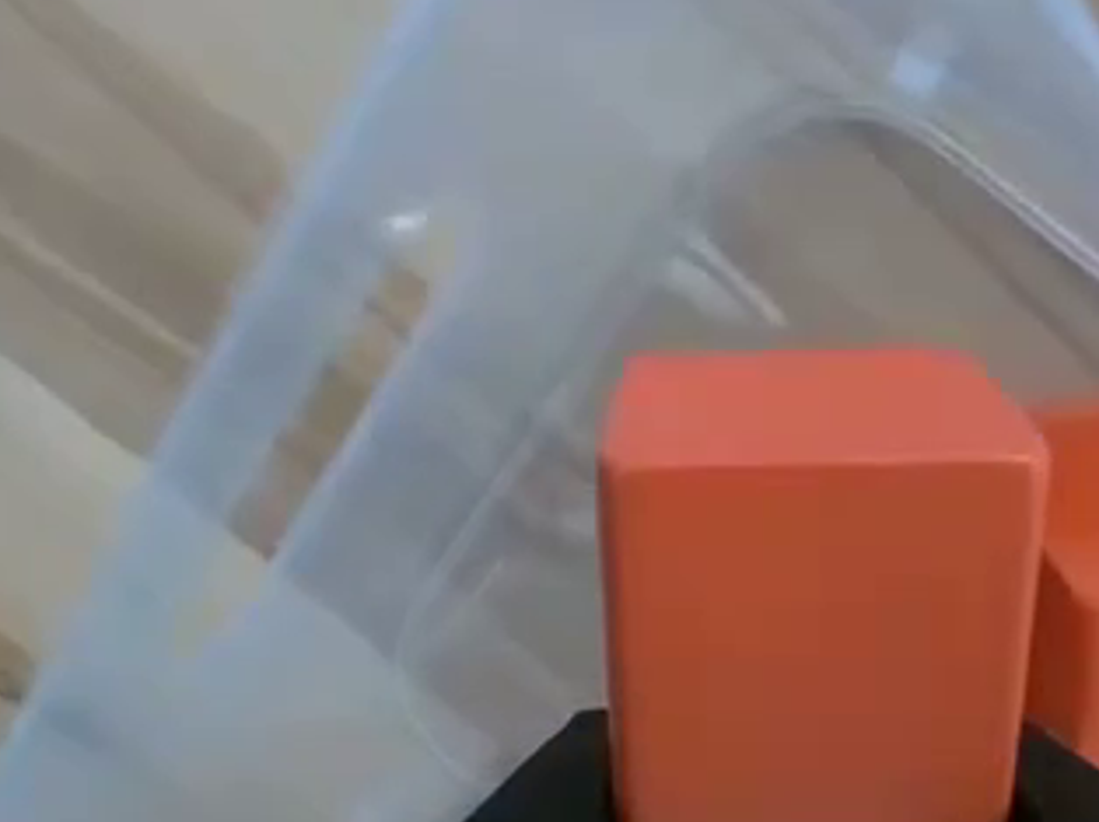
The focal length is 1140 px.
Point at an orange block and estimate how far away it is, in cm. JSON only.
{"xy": [817, 477], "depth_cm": 7.2}
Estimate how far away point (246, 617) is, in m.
0.19
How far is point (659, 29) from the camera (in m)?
0.15
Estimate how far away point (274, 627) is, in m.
0.19
